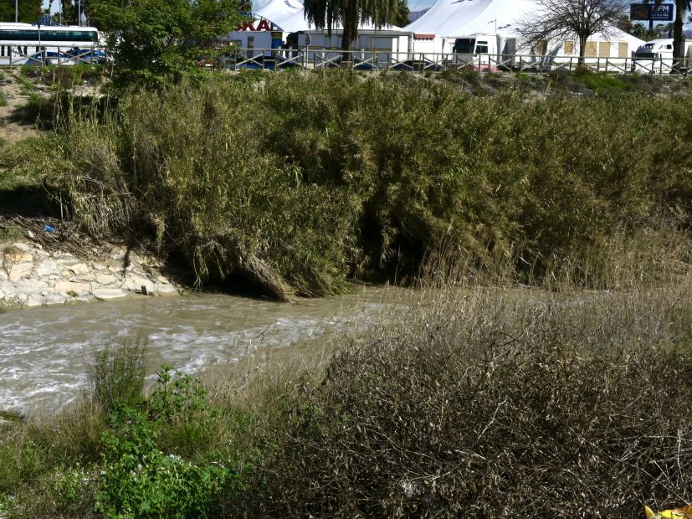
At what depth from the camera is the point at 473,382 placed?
4.13m

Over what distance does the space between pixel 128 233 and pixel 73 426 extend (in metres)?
12.9

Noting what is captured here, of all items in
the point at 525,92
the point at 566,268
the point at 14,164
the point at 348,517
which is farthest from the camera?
the point at 525,92

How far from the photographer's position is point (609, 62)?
48870 millimetres

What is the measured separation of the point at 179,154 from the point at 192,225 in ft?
4.43

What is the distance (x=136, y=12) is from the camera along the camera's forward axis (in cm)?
2331

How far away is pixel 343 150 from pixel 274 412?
15.1 m

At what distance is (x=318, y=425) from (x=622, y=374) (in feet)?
3.87

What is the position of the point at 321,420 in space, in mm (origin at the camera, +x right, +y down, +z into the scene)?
(-95, 598, 4247)

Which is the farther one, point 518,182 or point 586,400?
point 518,182

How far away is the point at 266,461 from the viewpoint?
14.3 feet

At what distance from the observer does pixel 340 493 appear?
154 inches

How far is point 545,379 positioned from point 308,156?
1680 cm

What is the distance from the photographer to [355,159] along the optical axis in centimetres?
2044

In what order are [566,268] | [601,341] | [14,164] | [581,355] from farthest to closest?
1. [14,164]
2. [566,268]
3. [601,341]
4. [581,355]

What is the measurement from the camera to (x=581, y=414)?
409cm

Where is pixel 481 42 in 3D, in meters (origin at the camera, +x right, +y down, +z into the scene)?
(6.85, -11.01, 56.24)

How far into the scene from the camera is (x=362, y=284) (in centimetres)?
2104

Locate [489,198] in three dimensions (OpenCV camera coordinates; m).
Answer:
(2.61, -1.12, 20.53)

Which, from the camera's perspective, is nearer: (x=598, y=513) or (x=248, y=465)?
(x=598, y=513)

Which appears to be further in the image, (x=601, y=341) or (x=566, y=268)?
(x=566, y=268)

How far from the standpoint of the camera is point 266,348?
1228 centimetres

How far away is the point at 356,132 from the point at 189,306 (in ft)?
14.9
